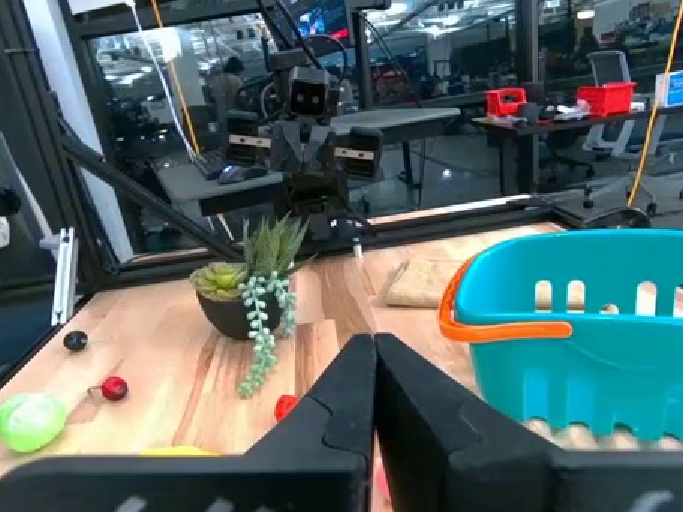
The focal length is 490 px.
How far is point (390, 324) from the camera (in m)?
0.52
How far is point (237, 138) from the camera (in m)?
0.56
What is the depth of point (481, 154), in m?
3.60
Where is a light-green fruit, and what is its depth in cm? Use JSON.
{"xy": [30, 413], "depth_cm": 38.7}
